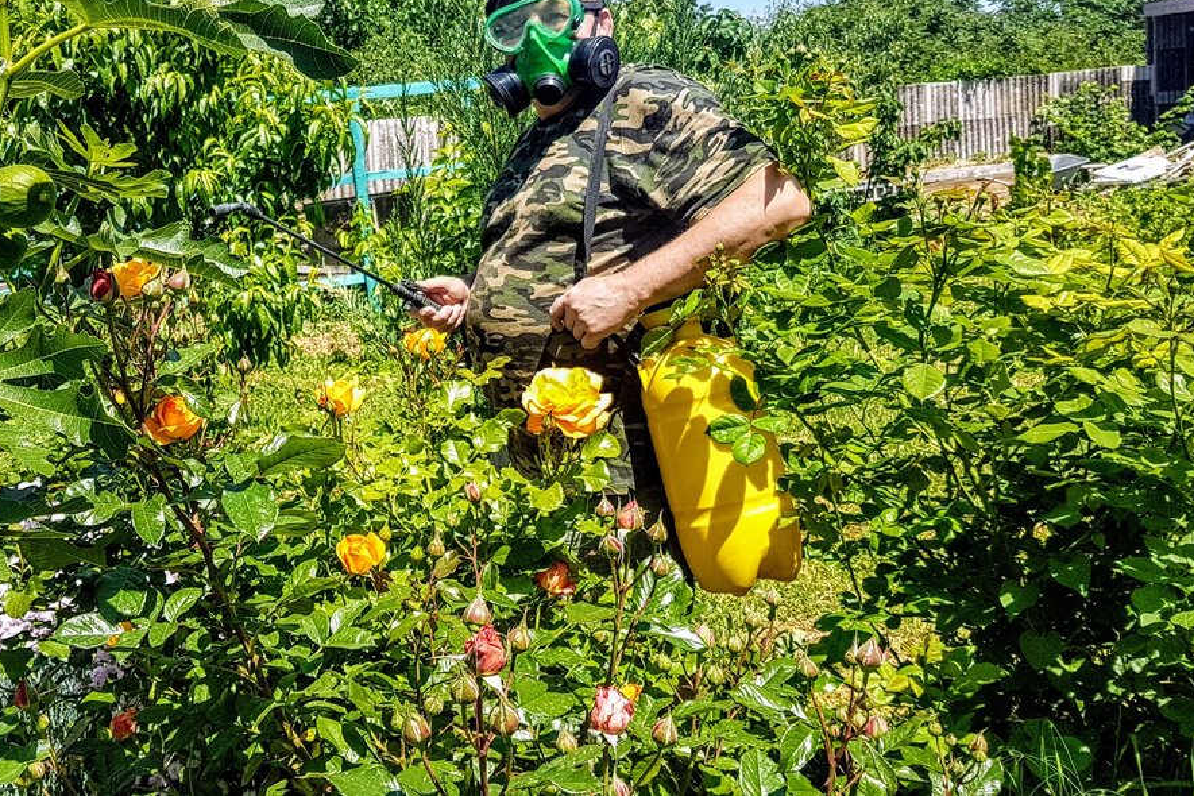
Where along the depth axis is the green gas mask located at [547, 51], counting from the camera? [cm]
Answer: About 253 cm.
